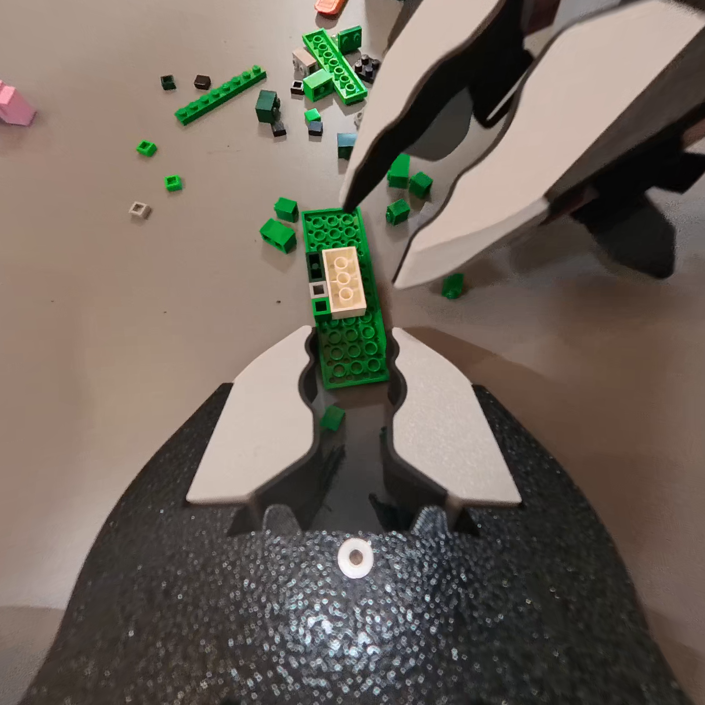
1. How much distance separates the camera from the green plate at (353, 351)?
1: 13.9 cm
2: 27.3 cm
1
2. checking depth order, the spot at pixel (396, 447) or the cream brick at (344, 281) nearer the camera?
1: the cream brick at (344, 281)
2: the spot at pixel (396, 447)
2
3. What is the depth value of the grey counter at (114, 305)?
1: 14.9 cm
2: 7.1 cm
1
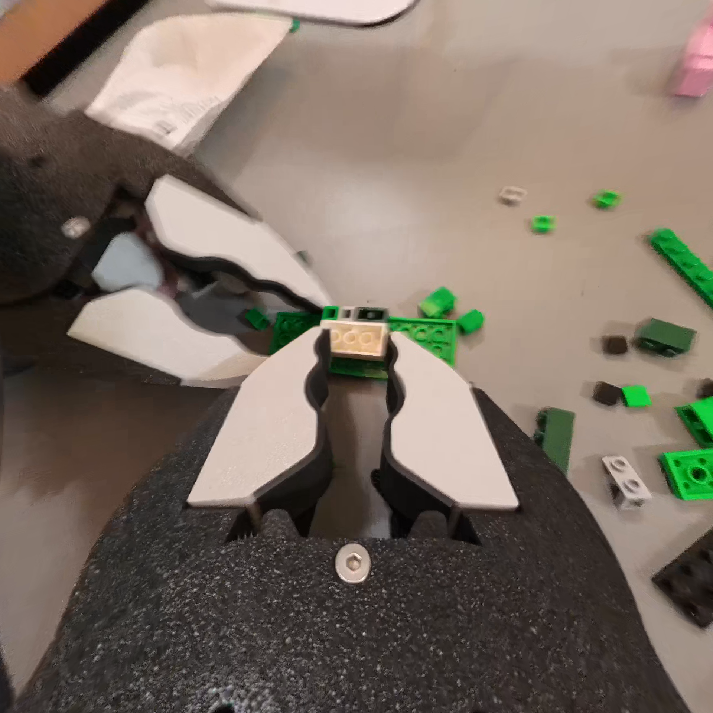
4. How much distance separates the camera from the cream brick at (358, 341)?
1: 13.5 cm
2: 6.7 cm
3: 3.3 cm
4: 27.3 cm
1
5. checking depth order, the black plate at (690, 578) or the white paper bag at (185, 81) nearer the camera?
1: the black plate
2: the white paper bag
1
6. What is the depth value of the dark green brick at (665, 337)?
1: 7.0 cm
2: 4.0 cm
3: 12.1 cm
3
